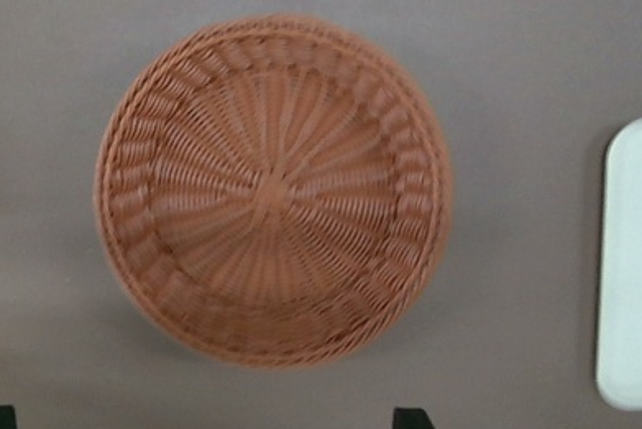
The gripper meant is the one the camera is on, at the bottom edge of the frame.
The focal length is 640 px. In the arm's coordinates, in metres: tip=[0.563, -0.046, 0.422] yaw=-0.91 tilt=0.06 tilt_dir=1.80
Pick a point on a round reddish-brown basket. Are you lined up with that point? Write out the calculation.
Round reddish-brown basket: at (273, 171)
Spot straight below the gripper: (265, 206)
Offset right in the picture ≈ 0.008 m
Offset up in the picture ≈ 0.031 m
Picture right, in the arm's axes = (cos(yaw), sin(yaw)) = (cos(-0.91), sin(-0.91)) = (0.614, -0.790)
Picture up, in the arm's axes = (-sin(yaw), cos(yaw)) = (0.790, 0.614)
Move = offset right × picture right + offset up × picture up = 0.008 × (0.614, -0.790) + 0.031 × (0.790, 0.614) = (0.029, 0.013) m
Target = tip + move = (0.563, -0.046) + (0.029, 0.013) = (0.592, -0.033) m
Length of the move = √(0.029² + 0.013²) = 0.032 m
Lined up (within 0.02 m)? 0.032 ≥ 0.02, so no
